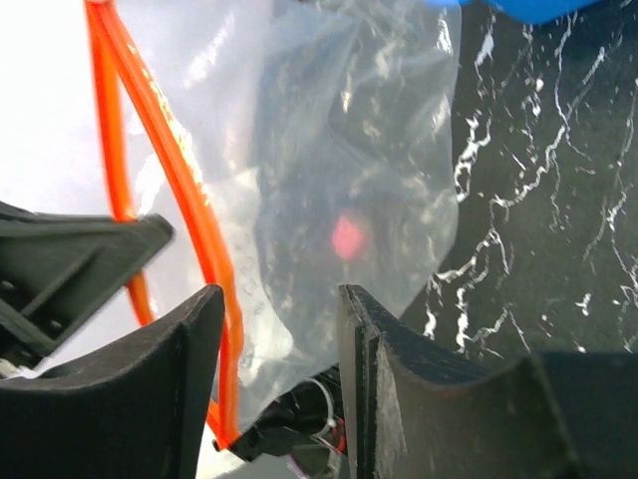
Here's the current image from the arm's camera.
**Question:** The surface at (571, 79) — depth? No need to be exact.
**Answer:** 14in

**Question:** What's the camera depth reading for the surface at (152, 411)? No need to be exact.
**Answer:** 3in

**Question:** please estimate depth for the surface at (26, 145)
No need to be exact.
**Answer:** 20in

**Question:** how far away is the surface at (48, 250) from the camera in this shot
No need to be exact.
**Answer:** 8in

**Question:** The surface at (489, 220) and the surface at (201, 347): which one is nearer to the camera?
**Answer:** The surface at (201, 347)

